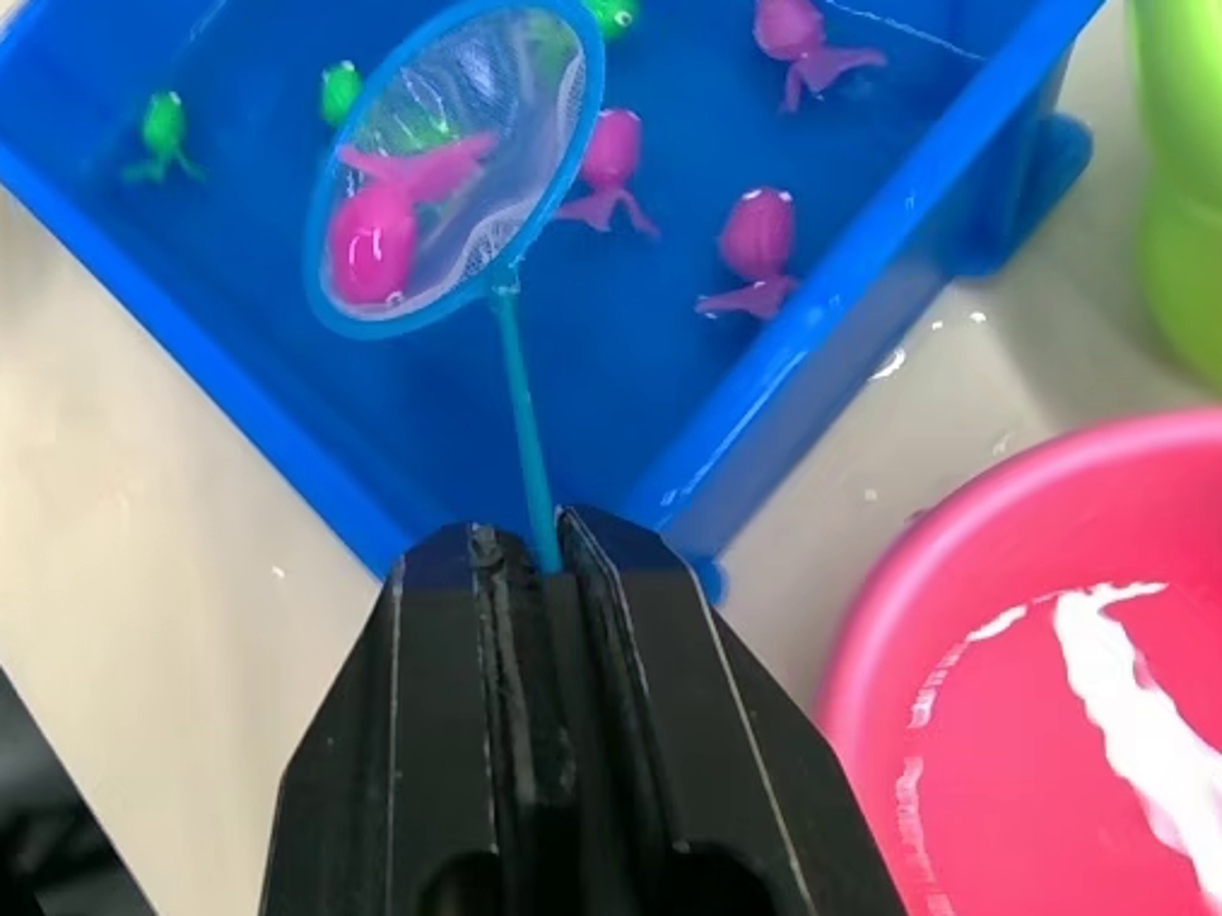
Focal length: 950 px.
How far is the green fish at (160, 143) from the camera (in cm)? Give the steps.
True size ≈ 3.1 cm
Opposite edges: (158, 95), (163, 179)
Size in the image = √((163 − 158)² + (179 − 95)²) = 84 px
Depth = focal length × true size / size in the image = 950 × 3.1 / 84 = 35.1 cm
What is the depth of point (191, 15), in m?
0.35
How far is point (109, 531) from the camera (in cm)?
32.9
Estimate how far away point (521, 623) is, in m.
0.07
